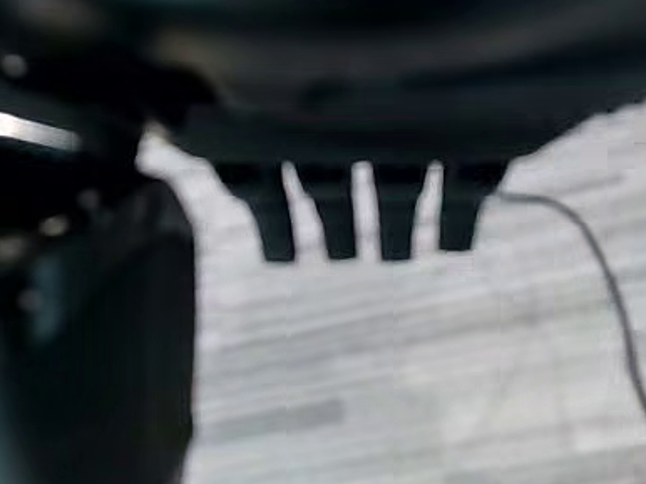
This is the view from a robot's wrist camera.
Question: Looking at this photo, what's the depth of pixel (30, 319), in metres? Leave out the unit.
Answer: 0.064

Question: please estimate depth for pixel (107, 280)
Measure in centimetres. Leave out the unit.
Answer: 7.1

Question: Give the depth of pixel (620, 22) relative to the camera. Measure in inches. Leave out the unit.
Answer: 1.9

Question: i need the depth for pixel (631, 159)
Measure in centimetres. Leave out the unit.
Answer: 59.0

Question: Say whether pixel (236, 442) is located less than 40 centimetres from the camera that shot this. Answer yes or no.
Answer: No.

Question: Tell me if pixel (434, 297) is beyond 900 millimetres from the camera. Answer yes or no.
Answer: No.

